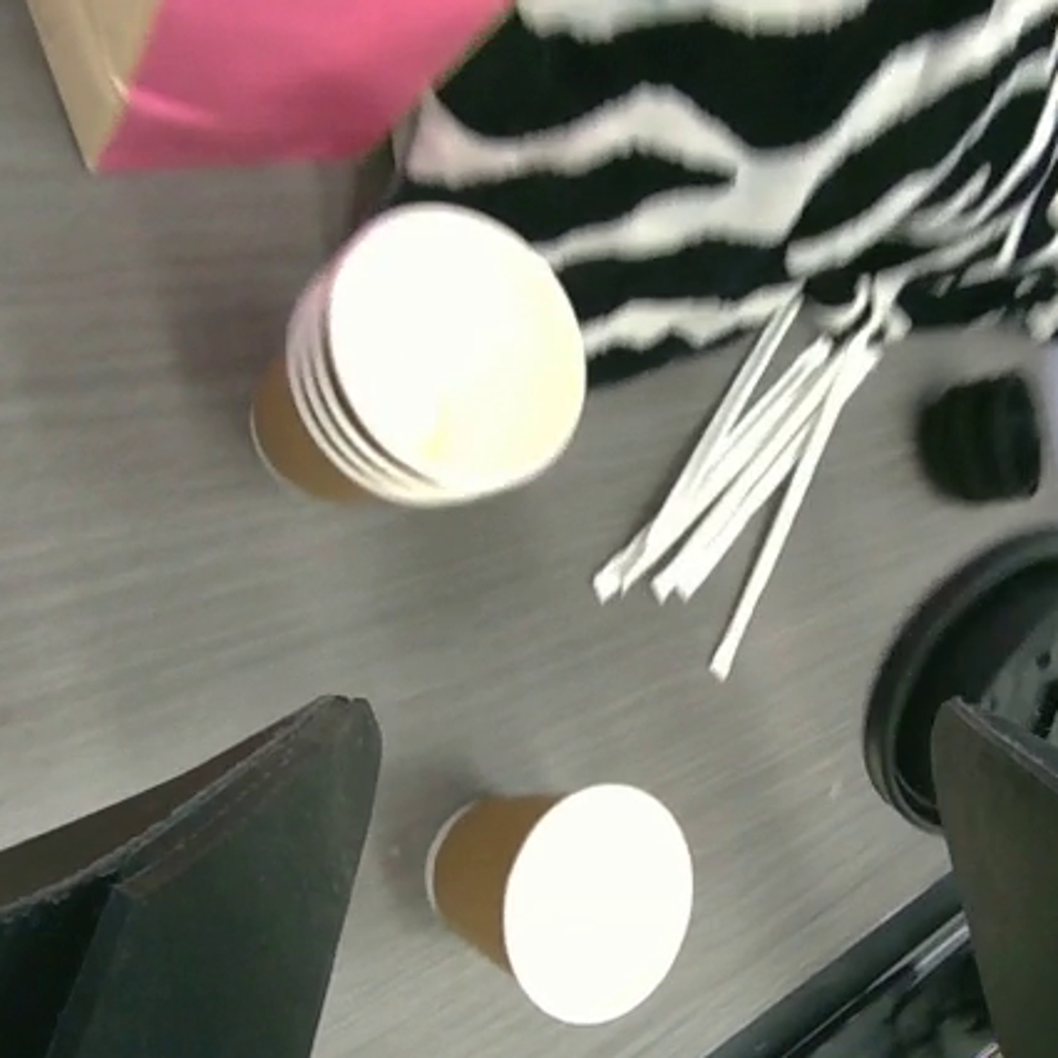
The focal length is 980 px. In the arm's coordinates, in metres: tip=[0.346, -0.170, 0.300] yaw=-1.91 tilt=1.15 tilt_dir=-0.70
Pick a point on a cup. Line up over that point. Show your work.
Cup: at (569, 887)
Going straight down, the gripper lands at: (188, 732)
Gap right in the image ≈ 0.115 m
Gap up in the image ≈ -0.057 m
Image right, in the arm's axes = (cos(yaw), sin(yaw)) = (cos(-1.91), sin(-1.91)) = (-0.333, -0.943)
Image up, in the arm's axes = (-sin(yaw), cos(yaw)) = (0.943, -0.333)
Move = gap right * image right + gap up * image up = 0.115 * (-0.333, -0.943) + (-0.057) * (0.943, -0.333) = (-0.092, -0.089) m
New position = tip + move = (0.346, -0.170) + (-0.092, -0.089) = (0.254, -0.259) m
Distance to move = sqrt((-0.092)^2 + (-0.089)^2) = 0.128 m
Lined up already (within 0.02 m)? 0.128 >= 0.02, so no
